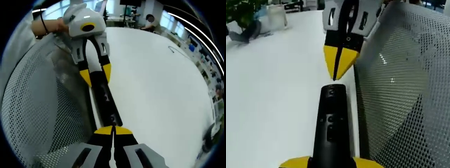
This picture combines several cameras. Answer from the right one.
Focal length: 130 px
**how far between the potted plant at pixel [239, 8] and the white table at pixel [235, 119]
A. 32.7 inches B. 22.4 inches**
B.

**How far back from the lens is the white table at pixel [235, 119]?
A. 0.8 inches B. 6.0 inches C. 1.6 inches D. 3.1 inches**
B.

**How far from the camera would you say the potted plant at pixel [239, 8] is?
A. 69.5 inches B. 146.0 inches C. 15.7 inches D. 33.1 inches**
C.

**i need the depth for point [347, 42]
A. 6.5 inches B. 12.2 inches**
A.

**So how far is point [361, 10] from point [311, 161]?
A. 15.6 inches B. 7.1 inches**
B.

